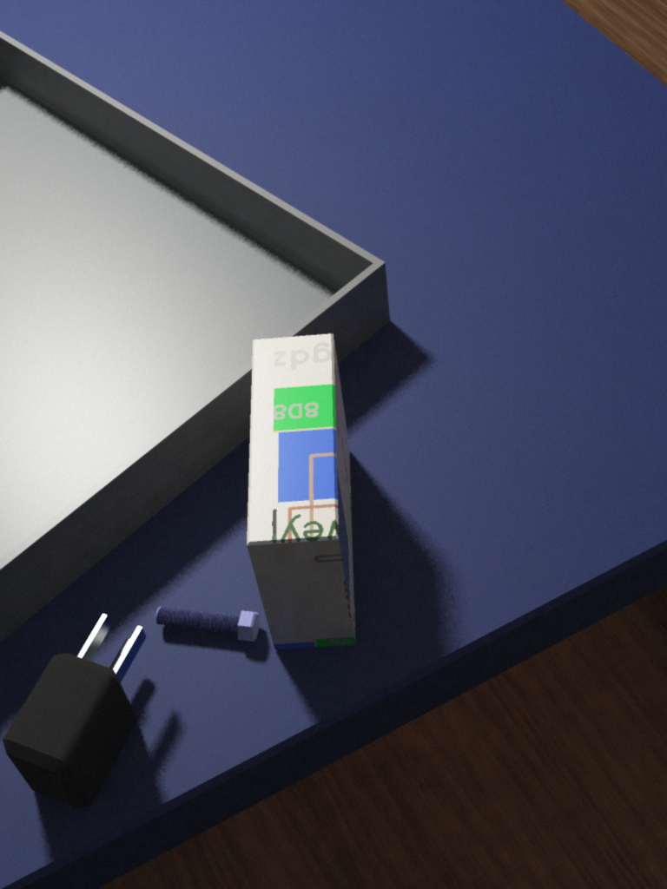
> ok so the box at (300,493) and the spot at pixel (556,425), which one is further away from the camera in this shot
Return JSON.
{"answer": "spot at pixel (556,425)"}
> ok so the spot at pixel (319,608) and the spot at pixel (517,194), which one is further away from the camera in this shot
Return JSON.
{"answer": "spot at pixel (517,194)"}
> ok so the spot at pixel (46,342) and the bolt at (212,622), which one is further away from the camera in this shot
Return JSON.
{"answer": "spot at pixel (46,342)"}
> ok so the plug at (75,721) and the spot at pixel (35,635), which one is further away from the camera in this shot
Return JSON.
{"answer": "spot at pixel (35,635)"}
> What depth does the camera see the spot at pixel (239,415) at in inches? Return JSON.
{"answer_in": 18}
> For this image, determine the depth of the spot at pixel (10,473). Measure in inches. Return JSON.
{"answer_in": 18}
